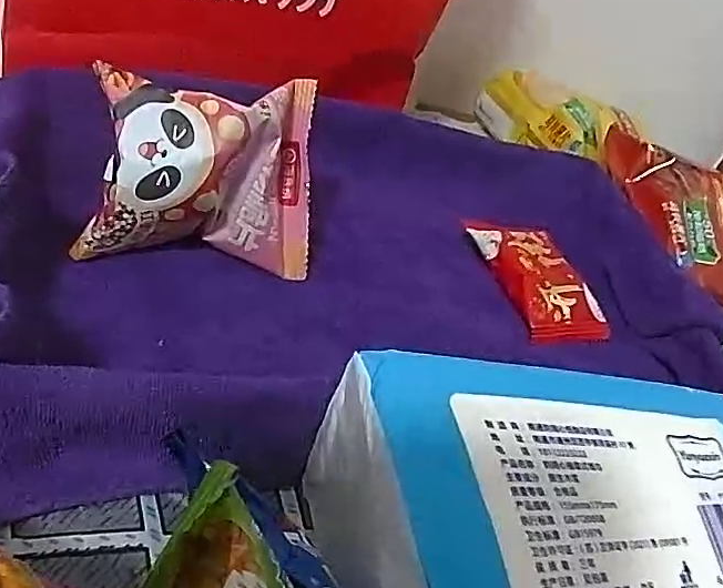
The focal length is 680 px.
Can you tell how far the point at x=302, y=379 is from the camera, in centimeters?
18.6 cm
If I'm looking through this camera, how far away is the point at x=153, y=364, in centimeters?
21.3 cm
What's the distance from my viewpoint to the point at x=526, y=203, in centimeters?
39.1 cm
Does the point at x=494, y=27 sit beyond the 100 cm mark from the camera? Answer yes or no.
no
